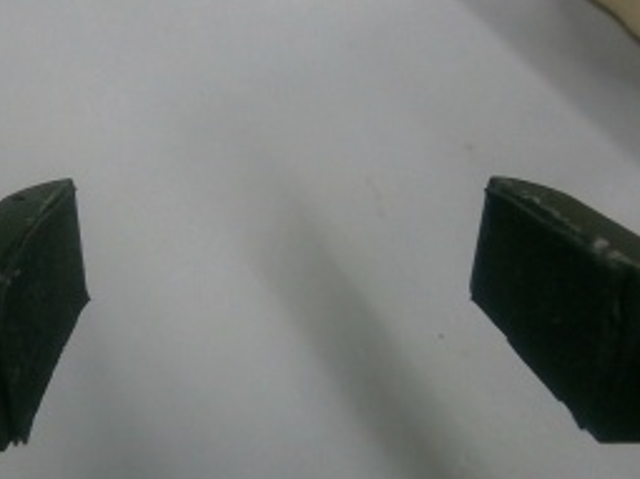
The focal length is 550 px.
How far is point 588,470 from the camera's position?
144 millimetres

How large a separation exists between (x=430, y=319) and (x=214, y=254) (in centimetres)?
6.5

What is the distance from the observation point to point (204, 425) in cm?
14.7

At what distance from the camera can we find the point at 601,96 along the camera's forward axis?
18.4cm

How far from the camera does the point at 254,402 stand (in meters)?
0.150

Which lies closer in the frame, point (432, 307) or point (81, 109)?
point (432, 307)

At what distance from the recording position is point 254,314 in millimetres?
159

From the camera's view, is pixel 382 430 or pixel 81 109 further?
pixel 81 109

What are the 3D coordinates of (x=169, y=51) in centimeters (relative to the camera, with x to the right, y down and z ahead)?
(-5.6, -7.0, 19.4)

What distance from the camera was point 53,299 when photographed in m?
0.084

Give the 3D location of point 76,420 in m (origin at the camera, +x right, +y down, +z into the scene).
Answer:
(-0.069, 0.051, 0.146)

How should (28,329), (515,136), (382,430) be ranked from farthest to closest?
(515,136), (382,430), (28,329)

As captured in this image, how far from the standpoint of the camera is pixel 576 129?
0.180 m

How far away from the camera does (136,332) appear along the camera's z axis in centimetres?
15.7

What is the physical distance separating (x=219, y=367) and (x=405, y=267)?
0.061 meters

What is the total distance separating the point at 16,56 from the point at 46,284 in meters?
0.158

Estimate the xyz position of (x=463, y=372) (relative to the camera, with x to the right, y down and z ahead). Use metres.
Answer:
(0.037, 0.035, 0.153)

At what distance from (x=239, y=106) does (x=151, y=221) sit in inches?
1.99

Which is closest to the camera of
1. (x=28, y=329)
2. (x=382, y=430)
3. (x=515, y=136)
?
(x=28, y=329)

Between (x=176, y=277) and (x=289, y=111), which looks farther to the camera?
(x=289, y=111)

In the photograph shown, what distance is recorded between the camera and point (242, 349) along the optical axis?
0.155 m

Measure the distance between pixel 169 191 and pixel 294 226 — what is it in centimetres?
4.3

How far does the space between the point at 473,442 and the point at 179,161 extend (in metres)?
0.119
